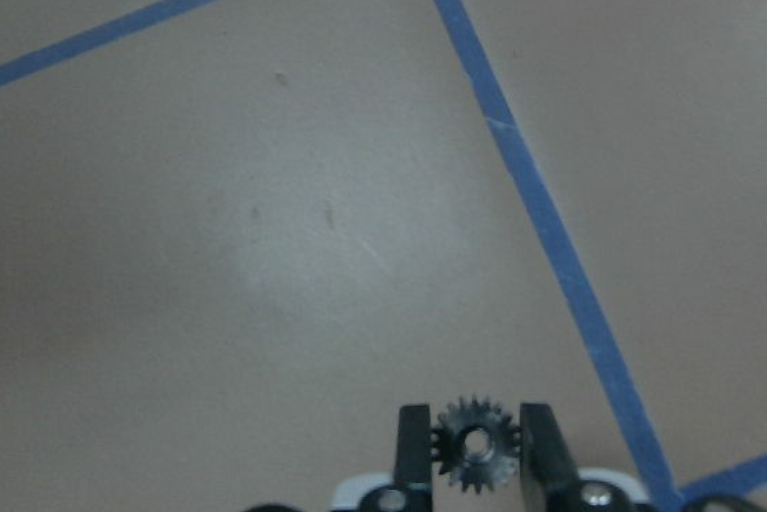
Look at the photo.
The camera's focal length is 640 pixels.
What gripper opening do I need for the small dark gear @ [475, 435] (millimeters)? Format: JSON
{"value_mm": 18}
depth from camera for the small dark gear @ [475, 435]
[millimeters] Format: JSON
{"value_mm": 149}
